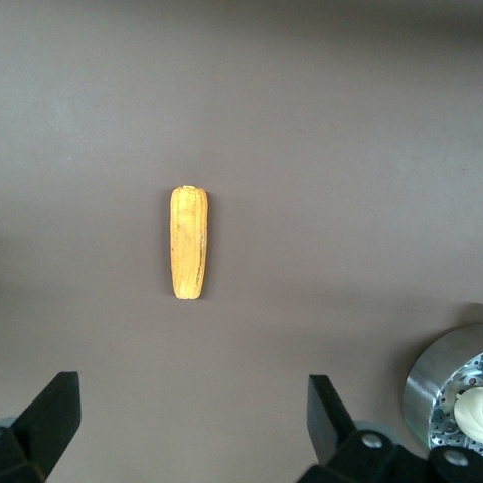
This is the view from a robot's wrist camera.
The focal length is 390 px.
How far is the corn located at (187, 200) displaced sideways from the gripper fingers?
left by 3.2 cm
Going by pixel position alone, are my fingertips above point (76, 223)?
no
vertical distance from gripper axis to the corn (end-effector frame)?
up by 7.4 cm
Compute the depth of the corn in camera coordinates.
about 50.9 cm
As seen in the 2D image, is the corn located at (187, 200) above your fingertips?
yes
